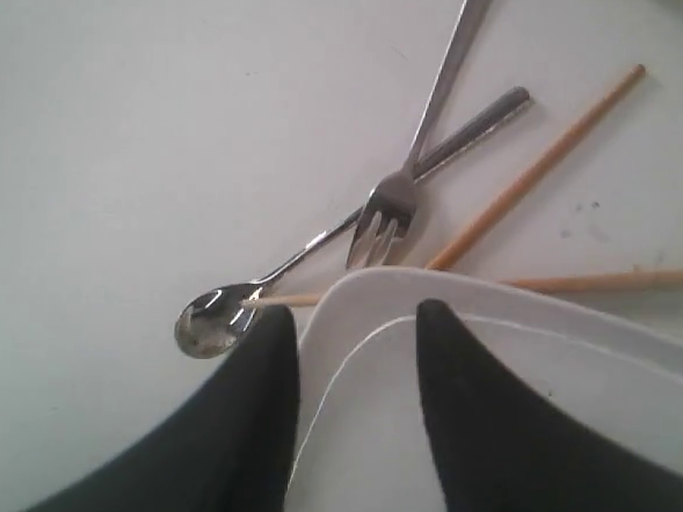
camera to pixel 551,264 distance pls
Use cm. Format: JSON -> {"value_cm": 26.9}
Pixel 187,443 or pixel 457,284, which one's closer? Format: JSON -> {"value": "pixel 187,443"}
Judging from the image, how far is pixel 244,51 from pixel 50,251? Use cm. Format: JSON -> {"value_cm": 14.4}
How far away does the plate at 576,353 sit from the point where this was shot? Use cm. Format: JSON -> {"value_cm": 26.4}
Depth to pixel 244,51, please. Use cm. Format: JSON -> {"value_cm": 29.1}
